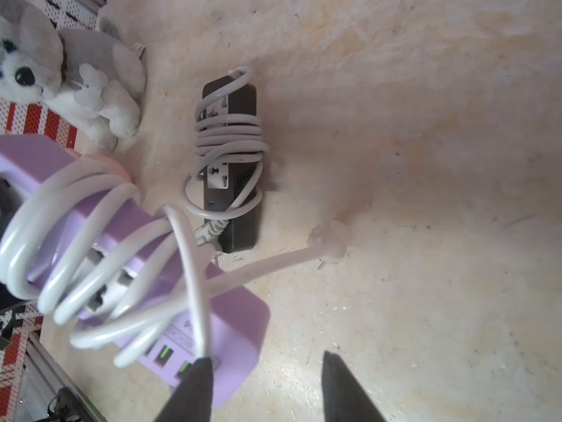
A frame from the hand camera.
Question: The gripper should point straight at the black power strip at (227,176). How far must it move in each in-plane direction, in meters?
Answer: left by 0.039 / up by 0.017

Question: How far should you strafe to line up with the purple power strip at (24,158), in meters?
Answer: left by 0.107

